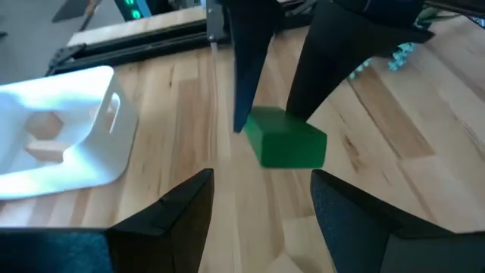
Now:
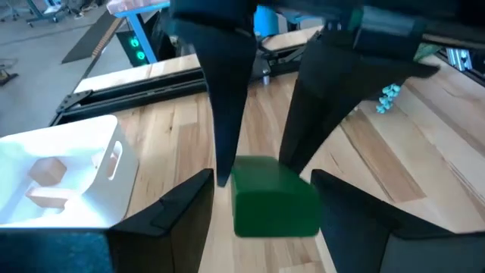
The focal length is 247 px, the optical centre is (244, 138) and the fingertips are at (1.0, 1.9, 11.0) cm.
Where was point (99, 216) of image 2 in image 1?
[98, 169]
